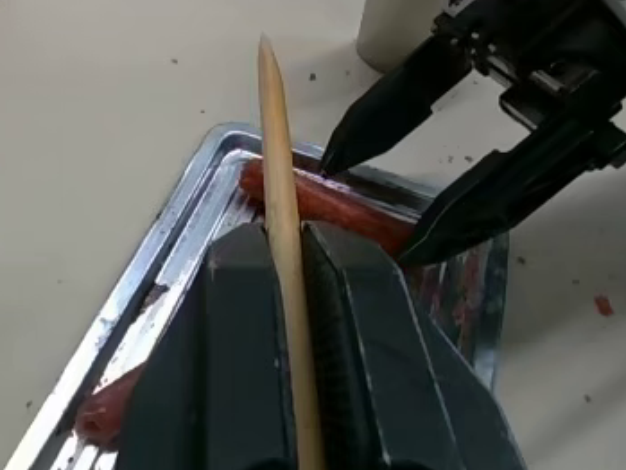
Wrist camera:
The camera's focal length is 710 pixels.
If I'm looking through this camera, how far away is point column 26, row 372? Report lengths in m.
The camera is 0.224 metres from point column 26, row 372.
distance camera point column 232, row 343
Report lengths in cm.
Roughly 6.6 centimetres from the viewpoint.
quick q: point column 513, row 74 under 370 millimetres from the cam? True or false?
True.
